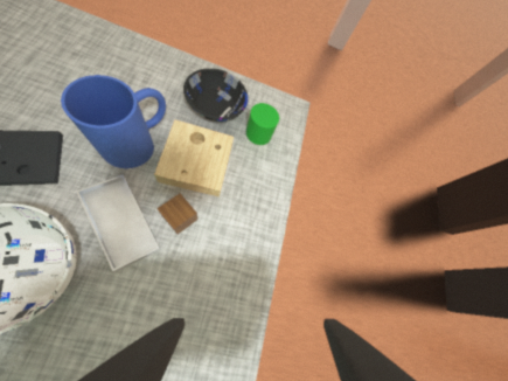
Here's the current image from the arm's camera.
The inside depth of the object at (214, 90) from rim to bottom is 2.2 cm.
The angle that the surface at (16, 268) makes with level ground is 0°.
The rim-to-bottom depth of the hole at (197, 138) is 1.9 cm.
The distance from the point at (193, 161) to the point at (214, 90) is 15.0 cm.
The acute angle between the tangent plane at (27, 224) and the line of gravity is 40°.
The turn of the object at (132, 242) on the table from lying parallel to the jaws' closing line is 58°.
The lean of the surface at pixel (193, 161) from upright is 90°.
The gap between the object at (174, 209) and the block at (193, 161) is 2.0 cm.
